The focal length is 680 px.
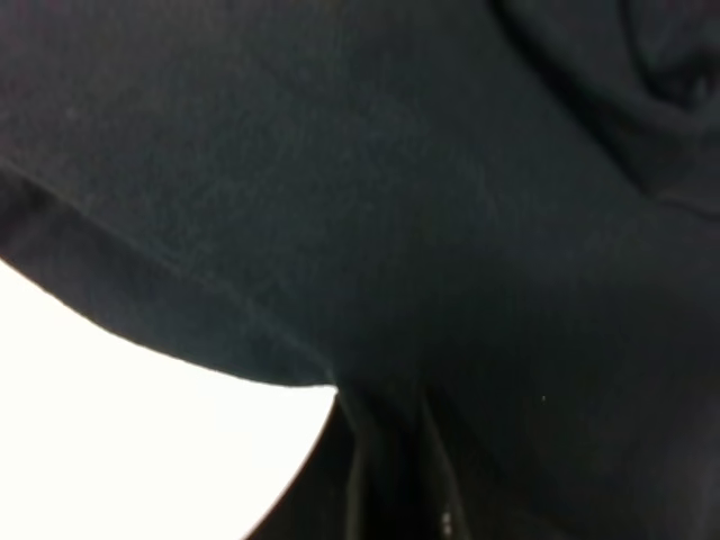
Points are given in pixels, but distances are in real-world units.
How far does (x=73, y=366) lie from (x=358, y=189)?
7.2cm

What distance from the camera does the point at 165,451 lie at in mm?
152

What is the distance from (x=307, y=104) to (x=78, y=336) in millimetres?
70

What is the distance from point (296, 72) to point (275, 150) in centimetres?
1.6

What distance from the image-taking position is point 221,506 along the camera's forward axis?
0.154 meters

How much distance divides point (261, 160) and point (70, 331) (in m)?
0.056

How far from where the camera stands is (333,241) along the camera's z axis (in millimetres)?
139

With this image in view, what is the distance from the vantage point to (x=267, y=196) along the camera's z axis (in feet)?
0.450

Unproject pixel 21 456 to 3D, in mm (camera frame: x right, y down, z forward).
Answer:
(-69, 39, 142)

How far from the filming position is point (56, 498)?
0.471ft

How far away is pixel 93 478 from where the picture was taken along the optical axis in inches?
5.75

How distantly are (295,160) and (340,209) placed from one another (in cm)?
1.3

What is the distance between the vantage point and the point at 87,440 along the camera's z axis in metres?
0.147

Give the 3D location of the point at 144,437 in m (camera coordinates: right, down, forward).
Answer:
(-0.047, 0.037, 0.151)

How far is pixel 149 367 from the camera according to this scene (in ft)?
0.494

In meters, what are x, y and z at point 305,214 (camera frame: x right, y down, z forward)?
(-0.011, -0.010, 0.138)

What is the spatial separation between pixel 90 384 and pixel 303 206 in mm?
60

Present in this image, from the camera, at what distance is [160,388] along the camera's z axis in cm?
15.2
